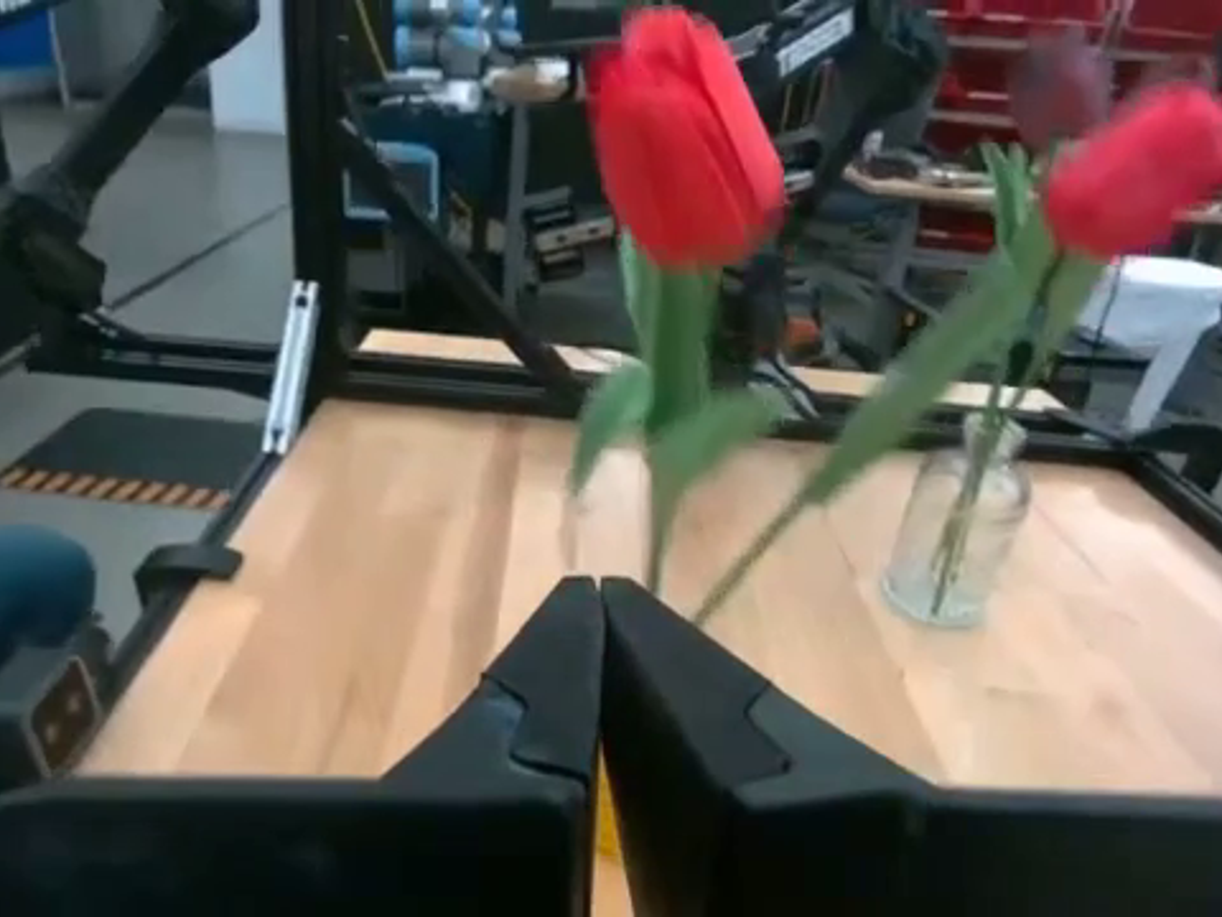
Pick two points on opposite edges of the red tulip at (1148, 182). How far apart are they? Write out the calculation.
Actual size ~ 3.2 cm
Endpoints: (1103, 128), (1178, 219)
Size in the image = sqrt((1178 - 1103)**2 + (219 - 128)**2) = 118 px
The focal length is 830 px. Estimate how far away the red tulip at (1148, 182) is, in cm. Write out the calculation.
Distance from the camera = focal length * actual size / size in the image = 830 * 3.2 / 118 = 22.5 cm
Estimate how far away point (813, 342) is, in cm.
223.0
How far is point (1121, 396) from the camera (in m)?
2.173
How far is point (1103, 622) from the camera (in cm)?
52.8
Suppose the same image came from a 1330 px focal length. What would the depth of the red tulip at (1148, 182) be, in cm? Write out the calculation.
Distance from the camera = focal length * actual size / size in the image = 1330 * 3.2 / 118 = 36.1 cm
